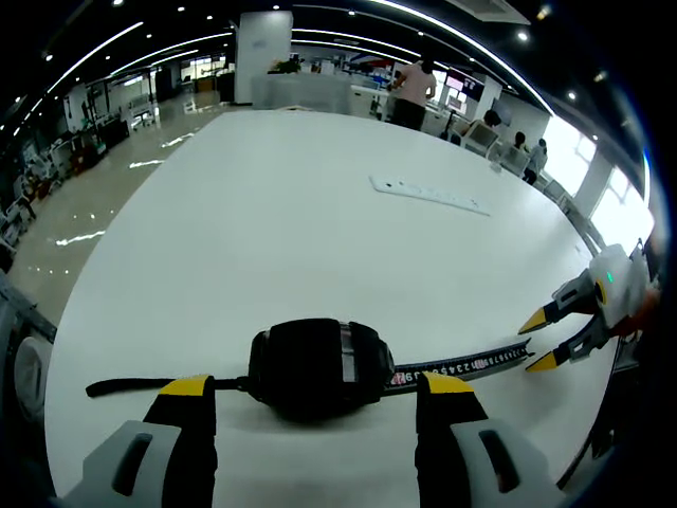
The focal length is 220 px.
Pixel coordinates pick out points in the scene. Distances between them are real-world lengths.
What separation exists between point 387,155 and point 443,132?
3.08 meters

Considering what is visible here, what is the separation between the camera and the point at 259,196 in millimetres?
306

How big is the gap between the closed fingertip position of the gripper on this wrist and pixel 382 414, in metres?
0.08

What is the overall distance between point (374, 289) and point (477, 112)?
4255mm

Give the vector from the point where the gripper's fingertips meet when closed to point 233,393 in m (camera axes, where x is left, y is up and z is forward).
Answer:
(0.076, -0.040, 0.032)

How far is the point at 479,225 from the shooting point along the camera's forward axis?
35.8cm

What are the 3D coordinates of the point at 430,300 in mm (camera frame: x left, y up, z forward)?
(-118, -35, 230)

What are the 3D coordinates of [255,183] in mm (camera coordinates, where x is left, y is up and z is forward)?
(109, 135, 327)

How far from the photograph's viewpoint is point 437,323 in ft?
0.69

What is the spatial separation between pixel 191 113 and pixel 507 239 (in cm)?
539.1

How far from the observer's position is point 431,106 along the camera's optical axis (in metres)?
2.48

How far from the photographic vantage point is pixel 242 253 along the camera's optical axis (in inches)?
9.28

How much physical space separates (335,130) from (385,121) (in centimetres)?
265.3

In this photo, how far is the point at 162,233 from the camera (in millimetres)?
239

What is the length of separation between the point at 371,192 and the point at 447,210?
0.15m

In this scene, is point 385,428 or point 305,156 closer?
point 385,428

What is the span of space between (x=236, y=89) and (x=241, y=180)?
5.36m

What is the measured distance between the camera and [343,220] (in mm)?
293

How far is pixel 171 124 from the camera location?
9.410 ft

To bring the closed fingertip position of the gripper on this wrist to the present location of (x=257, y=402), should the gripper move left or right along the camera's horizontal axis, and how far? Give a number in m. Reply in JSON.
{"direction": "left", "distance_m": 0.055}

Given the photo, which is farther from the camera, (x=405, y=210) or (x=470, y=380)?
(x=405, y=210)

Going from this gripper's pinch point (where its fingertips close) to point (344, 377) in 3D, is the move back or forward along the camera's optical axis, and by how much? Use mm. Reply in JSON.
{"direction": "back", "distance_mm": 19}

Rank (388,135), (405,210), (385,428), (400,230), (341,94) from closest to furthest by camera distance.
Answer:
(385,428), (400,230), (405,210), (388,135), (341,94)

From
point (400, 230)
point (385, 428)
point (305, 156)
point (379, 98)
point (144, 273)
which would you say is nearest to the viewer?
point (385, 428)

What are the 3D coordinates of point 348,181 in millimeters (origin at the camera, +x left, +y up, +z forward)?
(-42, 150, 364)

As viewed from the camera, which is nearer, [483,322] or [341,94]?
[483,322]

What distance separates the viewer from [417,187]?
0.40 meters
